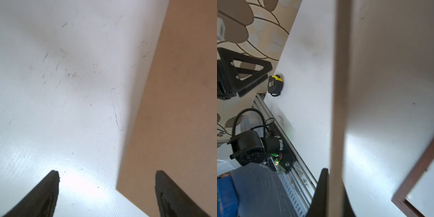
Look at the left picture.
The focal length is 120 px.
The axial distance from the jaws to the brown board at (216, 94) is 0.09 m.
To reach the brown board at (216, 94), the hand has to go right.
